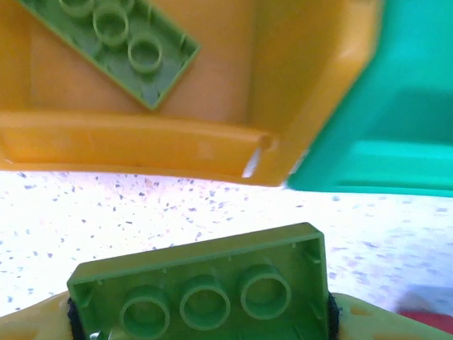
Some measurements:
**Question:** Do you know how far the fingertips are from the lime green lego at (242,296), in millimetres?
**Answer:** 19 millimetres

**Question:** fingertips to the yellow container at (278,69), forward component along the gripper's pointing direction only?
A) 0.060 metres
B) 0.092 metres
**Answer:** A

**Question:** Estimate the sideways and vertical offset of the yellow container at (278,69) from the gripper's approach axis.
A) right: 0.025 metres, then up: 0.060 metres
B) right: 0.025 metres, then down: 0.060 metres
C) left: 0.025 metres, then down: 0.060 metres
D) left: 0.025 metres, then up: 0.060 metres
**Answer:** A

